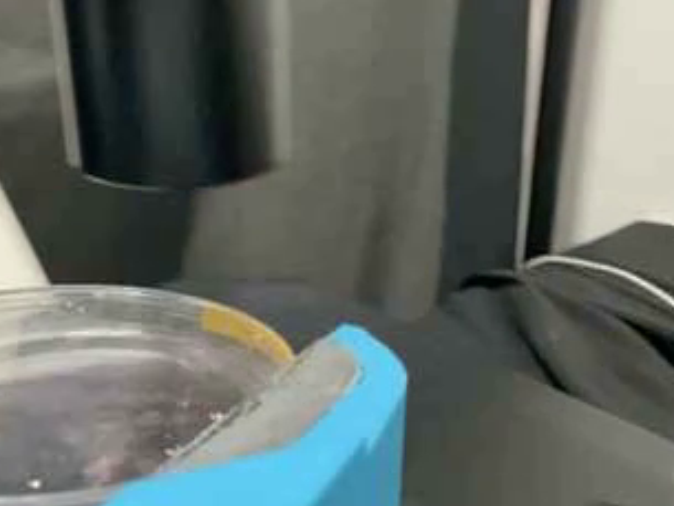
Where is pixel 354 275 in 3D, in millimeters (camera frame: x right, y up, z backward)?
(16, -20, -900)

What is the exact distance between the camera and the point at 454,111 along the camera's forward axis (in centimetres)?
91.6

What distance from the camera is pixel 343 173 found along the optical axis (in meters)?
0.859

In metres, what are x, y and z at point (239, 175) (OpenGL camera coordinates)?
(-0.018, 0.014, -0.182)

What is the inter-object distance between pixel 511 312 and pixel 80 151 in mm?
573

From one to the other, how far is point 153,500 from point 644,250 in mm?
818

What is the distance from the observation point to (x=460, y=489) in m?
0.229

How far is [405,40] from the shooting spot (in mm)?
862

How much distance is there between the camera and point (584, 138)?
0.954 metres

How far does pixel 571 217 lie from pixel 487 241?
86mm

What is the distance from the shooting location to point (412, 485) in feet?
0.754

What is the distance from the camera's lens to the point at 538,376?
2.159 ft

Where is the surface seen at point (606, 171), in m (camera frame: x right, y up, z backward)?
(0.257, 0.078, -0.950)

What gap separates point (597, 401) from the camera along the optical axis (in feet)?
2.042

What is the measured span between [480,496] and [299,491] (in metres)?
0.150

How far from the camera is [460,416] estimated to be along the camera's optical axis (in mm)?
256
